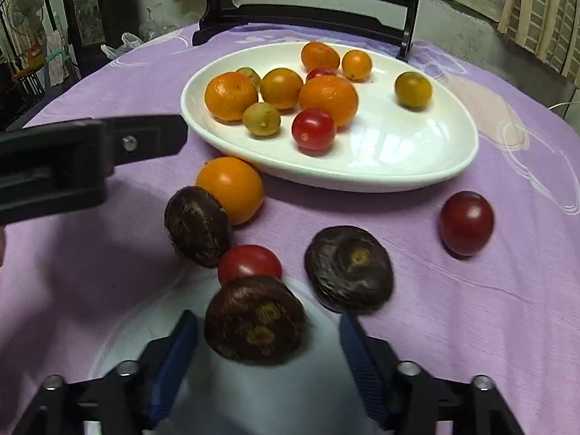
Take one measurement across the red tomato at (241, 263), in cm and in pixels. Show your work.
Physical size ~ 2.9 cm
Edges: (217, 266), (279, 260)
Size in the image = sqrt((279 - 217)**2 + (266 - 260)**2) = 62 px
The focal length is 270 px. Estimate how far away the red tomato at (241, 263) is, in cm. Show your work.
Depth = focal length * physical size / size in the image = 270 * 2.9 / 62 = 12.6 cm
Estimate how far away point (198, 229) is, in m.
0.123
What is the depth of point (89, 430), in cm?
9.6
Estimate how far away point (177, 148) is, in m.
0.108
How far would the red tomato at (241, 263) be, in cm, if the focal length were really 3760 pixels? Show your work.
Depth = focal length * physical size / size in the image = 3760 * 2.9 / 62 = 175.9 cm
